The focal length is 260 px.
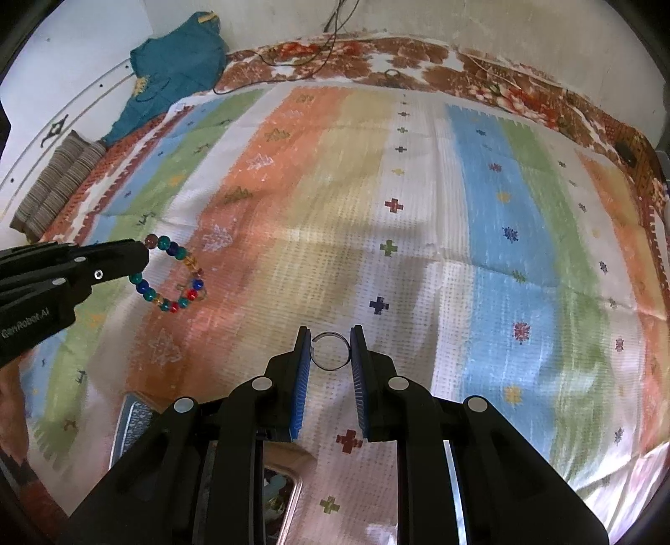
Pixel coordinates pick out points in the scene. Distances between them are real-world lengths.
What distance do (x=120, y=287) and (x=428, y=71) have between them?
0.762 m

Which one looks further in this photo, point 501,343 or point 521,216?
point 521,216

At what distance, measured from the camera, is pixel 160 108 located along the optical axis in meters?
0.518

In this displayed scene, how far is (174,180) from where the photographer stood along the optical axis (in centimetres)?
33.6

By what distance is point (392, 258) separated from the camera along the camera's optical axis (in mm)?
236

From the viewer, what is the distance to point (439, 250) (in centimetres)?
23.5

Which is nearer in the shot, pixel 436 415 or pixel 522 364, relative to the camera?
pixel 436 415

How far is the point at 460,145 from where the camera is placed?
323 millimetres

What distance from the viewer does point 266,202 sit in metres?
0.289

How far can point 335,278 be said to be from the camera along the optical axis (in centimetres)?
23.4

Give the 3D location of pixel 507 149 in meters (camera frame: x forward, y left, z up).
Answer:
(0.324, -0.291, 0.210)

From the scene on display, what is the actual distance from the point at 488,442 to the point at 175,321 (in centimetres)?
26.7

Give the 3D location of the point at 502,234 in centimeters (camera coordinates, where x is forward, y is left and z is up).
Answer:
(24.2, -18.9, 4.5)

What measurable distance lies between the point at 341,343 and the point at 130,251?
168mm

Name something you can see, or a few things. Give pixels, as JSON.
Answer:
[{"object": "thin silver ring", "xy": [331, 351]}]

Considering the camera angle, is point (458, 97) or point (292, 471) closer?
point (292, 471)

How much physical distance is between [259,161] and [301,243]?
16.5 centimetres

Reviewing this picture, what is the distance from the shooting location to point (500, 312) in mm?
201
